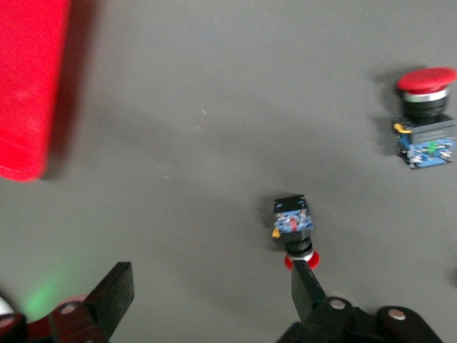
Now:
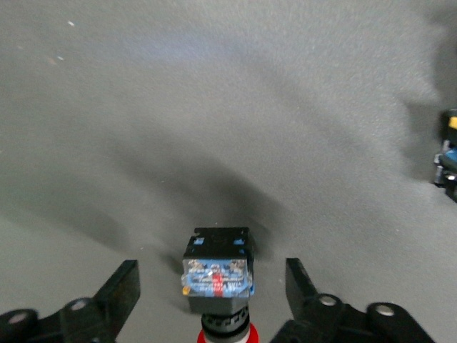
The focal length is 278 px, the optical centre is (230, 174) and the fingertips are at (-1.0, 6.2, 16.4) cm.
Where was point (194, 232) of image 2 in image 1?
[274, 202]
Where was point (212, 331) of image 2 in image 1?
[293, 252]
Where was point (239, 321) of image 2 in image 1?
[307, 243]
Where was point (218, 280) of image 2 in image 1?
[293, 222]
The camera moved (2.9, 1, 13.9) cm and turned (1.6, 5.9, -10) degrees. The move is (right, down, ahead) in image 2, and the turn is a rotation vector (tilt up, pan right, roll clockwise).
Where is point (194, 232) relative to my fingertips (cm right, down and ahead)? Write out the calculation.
In image 1: (274, 202)
Lens distortion: small
Without the rotation = (274, 202) rotated by (-1.6, -5.9, 10) degrees = (239, 214)
Disparity in x = 239 - 194 = 45 px
Pixels from centre = 239 - 230 = 9 px
Depth = (focal length × move right - pixels from centre × move ahead) / disparity = (278 × 2.9 - 9 × 13.9) / 45 = (806.2 - 125.1) / 45 = 681.1 / 45 = 15.1 cm
Right of the camera = (x - centre x) × depth / focal length = (194 - 230) × 15.1 / 278 = -2.0 cm
Down from the camera = (y - centre y) × depth / focal length = (232 - 174) × 15.1 / 278 = 3.2 cm
From the fingertips = (right, down, depth) - fingertips = (-2.0, 3.2, 15.1) - (-1.0, 6.2, 16.4) = (-1.0, -3.0, -1.3) cm
If I closed now, would that point be between the fingertips? no
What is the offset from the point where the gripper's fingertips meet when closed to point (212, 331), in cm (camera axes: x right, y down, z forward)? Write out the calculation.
In image 1: (293, 252)
Lens distortion: small
Without the rotation = (293, 252) rotated by (-1.6, -5.9, 10) degrees = (249, 266)
Disparity in y = 266 - 331 = -65 px
Pixels from centre = 266 - 174 = 92 px
Depth = (focal length × move down - pixels from centre × move ahead) / disparity = (278 × 1 - 92 × 13.9) / (-65) = (278 - 1278.8) / (-65) = -1000.8 / (-65) = 15.4 cm
Right of the camera = (x - centre x) × depth / focal length = (212 - 230) × 15.4 / 278 = -1.0 cm
Down from the camera = (y - centre y) × depth / focal length = (331 - 174) × 15.4 / 278 = 8.7 cm
From the fingertips = (right, down, depth) - fingertips = (-1.0, 8.7, 15.4) - (-1.0, 6.2, 16.4) = (0.0, 2.5, -1.0) cm
If I closed now, would that point be between the fingertips? no
